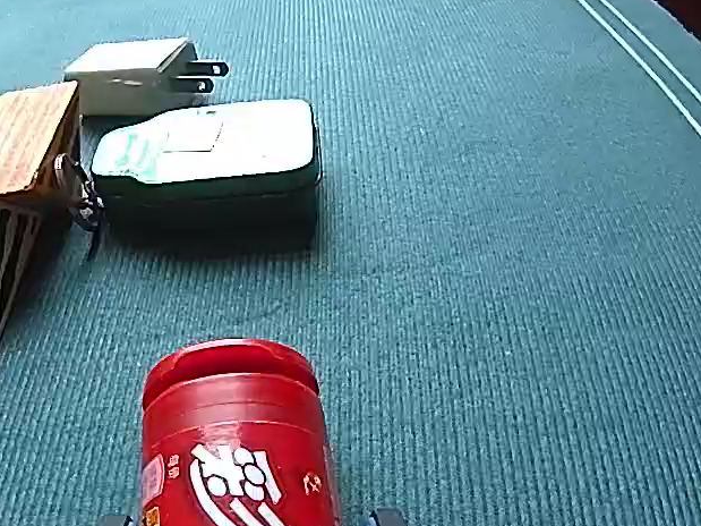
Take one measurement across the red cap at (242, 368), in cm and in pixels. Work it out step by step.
Actual span: about 2.9 cm
Opposite edges: (148, 376), (309, 364)
Span in the image = sqrt((309 - 148)^2 + (376 - 364)^2) = 161 px
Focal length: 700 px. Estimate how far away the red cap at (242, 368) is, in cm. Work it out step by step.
Distance from the camera = focal length * actual span / span in the image = 700 * 2.9 / 161 = 12.6 cm
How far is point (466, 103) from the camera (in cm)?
22.4
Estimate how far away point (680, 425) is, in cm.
13.1
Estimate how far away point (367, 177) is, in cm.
20.1
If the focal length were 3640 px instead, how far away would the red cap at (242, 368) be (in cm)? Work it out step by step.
Distance from the camera = focal length * actual span / span in the image = 3640 * 2.9 / 161 = 65.6 cm
